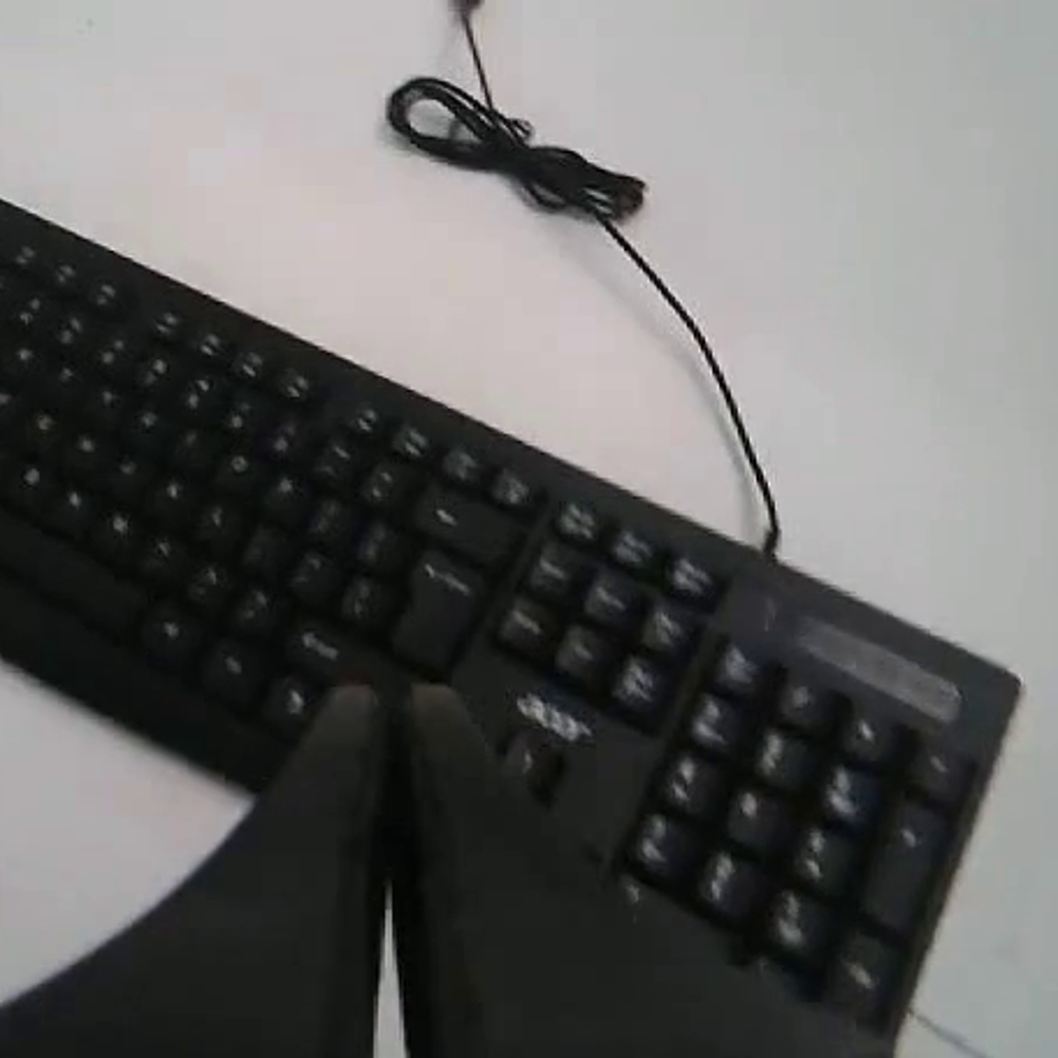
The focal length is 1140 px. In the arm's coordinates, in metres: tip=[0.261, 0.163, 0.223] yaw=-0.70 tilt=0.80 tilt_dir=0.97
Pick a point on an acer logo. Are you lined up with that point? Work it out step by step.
Acer logo: pixel (553, 722)
Going straight down, the gripper lands at: (437, 976)
Error right in the picture ≈ 0.036 m
Error up in the picture ≈ 0.069 m
Picture right, in the arm's axes = (cos(yaw), sin(yaw)) = (cos(-0.70), sin(-0.70)) = (0.765, -0.644)
Picture up, in the arm's axes = (-sin(yaw), cos(yaw)) = (0.644, 0.765)
Move = error right · picture right + error up · picture up = 0.036 · (0.765, -0.644) + 0.069 · (0.644, 0.765) = (0.072, 0.030) m
Target = tip + move = (0.261, 0.163) + (0.072, 0.030) = (0.333, 0.193) m
Distance to move = √(0.072² + 0.030²) = 0.078 m
Lined up (within 0.02 m)? 0.078 ≥ 0.02, so no
